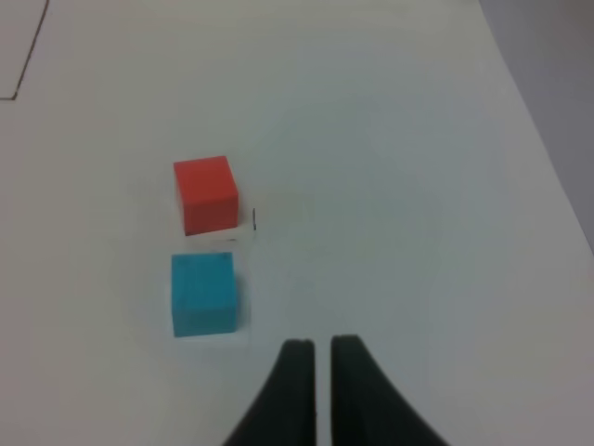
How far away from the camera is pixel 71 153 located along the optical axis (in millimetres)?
460

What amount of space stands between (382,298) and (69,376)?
21.6 cm

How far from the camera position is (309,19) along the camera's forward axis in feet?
2.05

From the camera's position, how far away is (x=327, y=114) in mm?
533

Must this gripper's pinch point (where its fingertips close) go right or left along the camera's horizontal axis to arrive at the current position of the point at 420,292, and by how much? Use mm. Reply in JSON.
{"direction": "right", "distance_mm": 89}

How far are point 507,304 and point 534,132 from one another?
8.29 inches

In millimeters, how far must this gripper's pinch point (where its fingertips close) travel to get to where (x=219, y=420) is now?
248

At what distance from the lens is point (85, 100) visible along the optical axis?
19.68 inches

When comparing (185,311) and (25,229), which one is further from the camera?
(25,229)

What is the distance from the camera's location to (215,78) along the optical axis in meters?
0.54

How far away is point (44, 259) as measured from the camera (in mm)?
398

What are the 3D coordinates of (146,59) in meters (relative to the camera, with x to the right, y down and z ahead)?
(-0.146, -0.157, 0.546)

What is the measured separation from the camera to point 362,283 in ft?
1.38

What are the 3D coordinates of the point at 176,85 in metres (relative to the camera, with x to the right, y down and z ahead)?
(-0.114, -0.128, 0.529)

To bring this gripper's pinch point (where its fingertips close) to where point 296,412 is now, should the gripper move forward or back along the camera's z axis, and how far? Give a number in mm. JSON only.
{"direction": "back", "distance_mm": 33}

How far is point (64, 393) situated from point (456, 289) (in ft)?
0.91

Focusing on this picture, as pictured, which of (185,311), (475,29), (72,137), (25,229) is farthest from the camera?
(475,29)

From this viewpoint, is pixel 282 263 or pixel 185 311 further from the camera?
pixel 282 263

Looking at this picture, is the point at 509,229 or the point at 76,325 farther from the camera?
the point at 509,229

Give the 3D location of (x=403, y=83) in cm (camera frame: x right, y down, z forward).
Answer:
(10.6, -14.3, 57.8)

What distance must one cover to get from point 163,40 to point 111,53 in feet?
0.17

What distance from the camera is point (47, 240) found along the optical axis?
0.41 metres

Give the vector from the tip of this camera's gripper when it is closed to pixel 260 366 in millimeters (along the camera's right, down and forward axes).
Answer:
(-28, 63, 250)

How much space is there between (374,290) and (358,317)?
27mm

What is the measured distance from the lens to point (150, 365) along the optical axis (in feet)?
1.18

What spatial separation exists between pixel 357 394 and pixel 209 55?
519 mm

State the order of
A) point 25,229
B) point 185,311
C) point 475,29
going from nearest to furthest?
point 185,311
point 25,229
point 475,29
